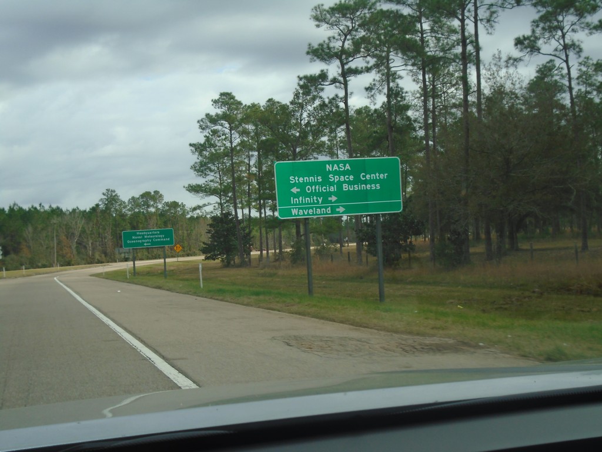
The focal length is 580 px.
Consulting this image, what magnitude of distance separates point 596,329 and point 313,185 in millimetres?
11294

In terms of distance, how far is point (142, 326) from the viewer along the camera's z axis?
14.3 metres

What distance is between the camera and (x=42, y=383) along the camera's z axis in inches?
316

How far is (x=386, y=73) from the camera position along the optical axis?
3900 centimetres

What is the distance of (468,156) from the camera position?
105ft

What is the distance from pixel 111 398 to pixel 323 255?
167 feet

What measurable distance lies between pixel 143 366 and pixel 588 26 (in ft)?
109

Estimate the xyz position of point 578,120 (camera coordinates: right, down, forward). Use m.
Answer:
(15.71, -5.94, 32.84)

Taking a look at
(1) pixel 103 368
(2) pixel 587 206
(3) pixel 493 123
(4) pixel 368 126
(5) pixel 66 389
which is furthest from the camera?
(4) pixel 368 126

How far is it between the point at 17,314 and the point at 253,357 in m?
12.7

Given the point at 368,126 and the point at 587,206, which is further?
the point at 368,126

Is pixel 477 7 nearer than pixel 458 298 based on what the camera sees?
No

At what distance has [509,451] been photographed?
9.14 feet

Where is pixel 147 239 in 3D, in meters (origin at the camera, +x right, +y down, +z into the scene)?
(-14.55, 1.31, 55.16)

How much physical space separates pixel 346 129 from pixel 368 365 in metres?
38.6

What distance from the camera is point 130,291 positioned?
102 ft

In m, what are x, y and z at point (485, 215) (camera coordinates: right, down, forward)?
(10.02, -0.56, 31.58)

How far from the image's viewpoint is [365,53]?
136 feet

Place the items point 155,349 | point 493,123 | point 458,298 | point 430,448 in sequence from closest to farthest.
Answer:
point 430,448
point 155,349
point 458,298
point 493,123

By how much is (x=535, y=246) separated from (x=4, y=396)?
47070 mm

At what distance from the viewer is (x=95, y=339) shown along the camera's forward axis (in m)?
12.3

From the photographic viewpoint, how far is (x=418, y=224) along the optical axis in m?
42.1

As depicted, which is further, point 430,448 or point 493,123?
point 493,123
